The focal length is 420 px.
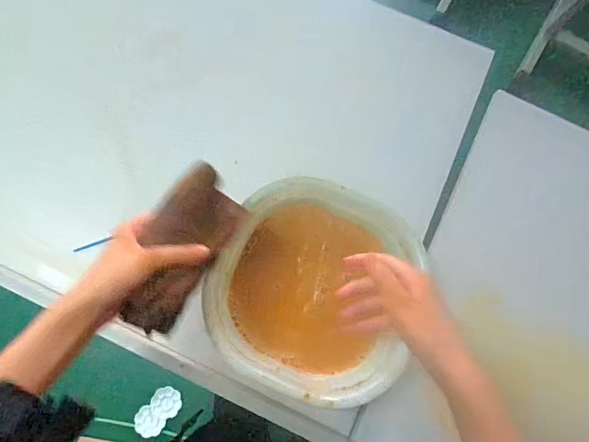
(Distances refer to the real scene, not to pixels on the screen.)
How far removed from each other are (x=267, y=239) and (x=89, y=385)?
0.888 m

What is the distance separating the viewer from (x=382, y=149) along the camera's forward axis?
2.986ft

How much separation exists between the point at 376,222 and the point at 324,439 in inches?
10.65

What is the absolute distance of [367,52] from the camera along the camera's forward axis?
0.862 meters

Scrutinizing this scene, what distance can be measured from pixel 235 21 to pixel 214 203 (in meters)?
0.725

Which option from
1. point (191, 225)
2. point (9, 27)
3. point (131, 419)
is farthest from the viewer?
point (131, 419)

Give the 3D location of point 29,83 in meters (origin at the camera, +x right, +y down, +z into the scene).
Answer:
(-0.546, -0.285, 0.831)

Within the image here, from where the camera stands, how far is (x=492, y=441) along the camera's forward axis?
307 mm

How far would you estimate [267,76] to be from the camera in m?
0.998

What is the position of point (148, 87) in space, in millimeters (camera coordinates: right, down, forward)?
(-348, -317, 982)

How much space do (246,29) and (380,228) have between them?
686 millimetres

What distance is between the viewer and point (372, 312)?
0.390 metres

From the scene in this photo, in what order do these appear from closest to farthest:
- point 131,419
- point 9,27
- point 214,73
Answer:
point 9,27
point 214,73
point 131,419

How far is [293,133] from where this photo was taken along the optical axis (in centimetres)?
101.3

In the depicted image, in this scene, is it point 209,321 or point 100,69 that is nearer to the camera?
point 209,321

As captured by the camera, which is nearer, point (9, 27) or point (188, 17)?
point (9, 27)

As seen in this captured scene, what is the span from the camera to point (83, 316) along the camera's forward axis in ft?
1.061

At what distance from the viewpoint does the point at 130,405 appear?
1142 millimetres

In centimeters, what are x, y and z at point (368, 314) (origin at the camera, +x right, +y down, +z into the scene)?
(6.6, 8.5, 39.3)

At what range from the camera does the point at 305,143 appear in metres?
1.012

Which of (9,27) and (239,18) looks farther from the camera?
(239,18)

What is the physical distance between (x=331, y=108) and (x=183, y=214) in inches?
25.42

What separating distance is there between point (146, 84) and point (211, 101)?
0.157m
